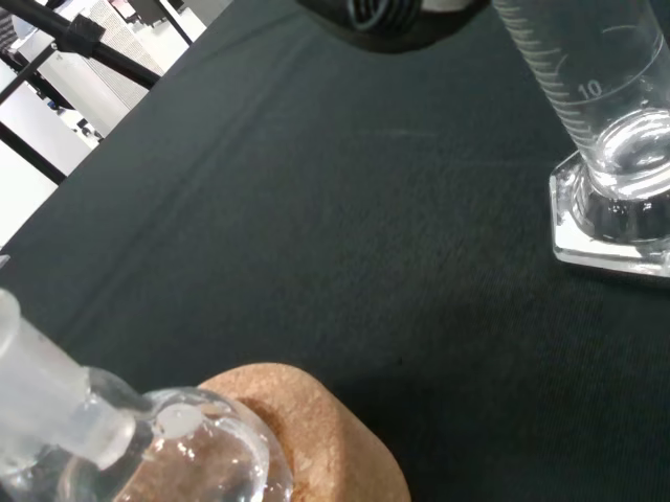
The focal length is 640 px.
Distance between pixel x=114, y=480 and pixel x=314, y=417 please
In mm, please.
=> 41
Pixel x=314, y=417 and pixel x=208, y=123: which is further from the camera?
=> pixel x=208, y=123
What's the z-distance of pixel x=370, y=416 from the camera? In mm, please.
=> 172
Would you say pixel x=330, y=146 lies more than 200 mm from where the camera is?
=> yep
